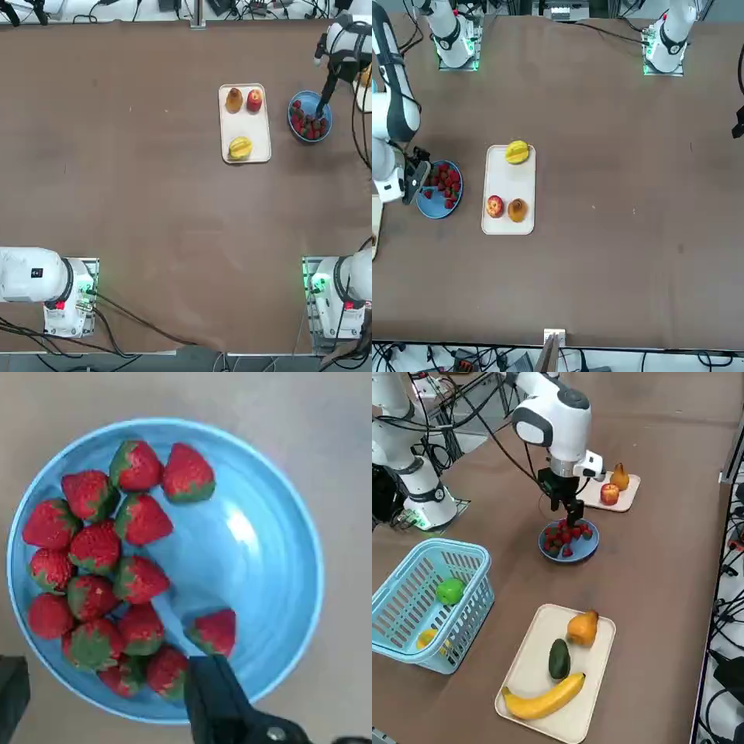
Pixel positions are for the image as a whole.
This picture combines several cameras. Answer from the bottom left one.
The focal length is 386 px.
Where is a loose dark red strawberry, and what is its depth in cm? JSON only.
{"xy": [213, 631], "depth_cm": 23.7}
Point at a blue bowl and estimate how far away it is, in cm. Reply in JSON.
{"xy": [265, 561], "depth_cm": 24.4}
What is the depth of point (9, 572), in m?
0.257
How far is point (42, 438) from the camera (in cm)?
26.1
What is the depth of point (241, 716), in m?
0.098
